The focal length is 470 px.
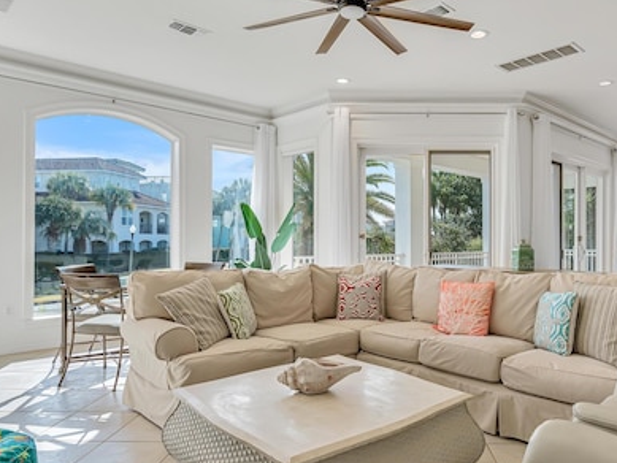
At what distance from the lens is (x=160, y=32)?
4173 mm

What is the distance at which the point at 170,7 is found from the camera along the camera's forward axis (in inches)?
145

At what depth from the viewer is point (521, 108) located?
5265 millimetres

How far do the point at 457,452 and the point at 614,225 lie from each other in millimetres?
6757

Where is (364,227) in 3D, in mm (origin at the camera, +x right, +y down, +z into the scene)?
(716, -48, 5749)

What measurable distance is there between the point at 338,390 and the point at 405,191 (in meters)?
4.21

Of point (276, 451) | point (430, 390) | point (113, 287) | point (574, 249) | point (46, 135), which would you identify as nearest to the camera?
point (276, 451)

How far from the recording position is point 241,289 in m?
3.53

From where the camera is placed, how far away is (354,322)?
12.4 feet

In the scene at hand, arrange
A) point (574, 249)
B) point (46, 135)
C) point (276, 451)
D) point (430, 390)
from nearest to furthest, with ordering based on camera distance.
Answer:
point (276, 451) < point (430, 390) < point (46, 135) < point (574, 249)

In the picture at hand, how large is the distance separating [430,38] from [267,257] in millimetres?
3309

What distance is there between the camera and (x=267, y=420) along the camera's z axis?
1868 millimetres

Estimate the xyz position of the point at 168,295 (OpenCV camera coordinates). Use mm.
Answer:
(-889, 422, 3194)

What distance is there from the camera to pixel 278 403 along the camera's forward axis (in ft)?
6.76

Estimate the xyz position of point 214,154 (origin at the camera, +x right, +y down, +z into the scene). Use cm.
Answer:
(-122, -103, 651)

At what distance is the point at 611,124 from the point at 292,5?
5503mm

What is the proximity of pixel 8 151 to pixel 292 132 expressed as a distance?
3113 millimetres

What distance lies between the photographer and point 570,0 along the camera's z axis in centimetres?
315

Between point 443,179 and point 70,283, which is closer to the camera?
point 70,283

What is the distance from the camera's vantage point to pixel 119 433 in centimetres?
295

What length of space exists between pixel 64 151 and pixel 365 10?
13.2 ft

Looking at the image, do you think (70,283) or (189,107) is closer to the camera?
(70,283)

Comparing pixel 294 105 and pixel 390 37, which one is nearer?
pixel 390 37
